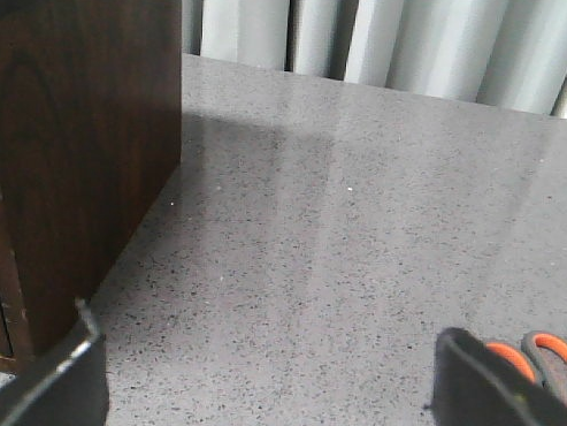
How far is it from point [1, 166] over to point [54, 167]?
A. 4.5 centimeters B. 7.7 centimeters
A.
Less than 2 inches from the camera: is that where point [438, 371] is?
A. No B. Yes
A.
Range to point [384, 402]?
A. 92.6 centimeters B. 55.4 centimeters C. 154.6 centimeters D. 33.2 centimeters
D.
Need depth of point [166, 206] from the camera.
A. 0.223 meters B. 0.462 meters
B.
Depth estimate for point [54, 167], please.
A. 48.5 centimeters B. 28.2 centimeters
B.
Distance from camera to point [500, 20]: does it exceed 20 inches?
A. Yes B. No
A.
